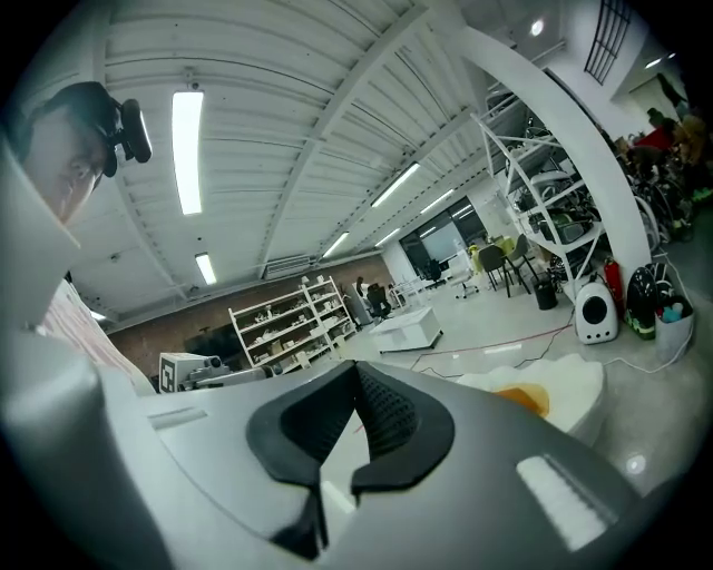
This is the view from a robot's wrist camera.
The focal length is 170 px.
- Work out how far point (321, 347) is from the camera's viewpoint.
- 431.2 centimetres
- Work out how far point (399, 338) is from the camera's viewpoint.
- 232.1 centimetres
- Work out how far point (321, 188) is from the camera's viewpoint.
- 264.5 centimetres
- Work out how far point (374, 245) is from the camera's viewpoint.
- 537.8 centimetres
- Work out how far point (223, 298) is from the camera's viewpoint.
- 378.8 centimetres
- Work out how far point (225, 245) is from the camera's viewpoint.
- 263.4 centimetres
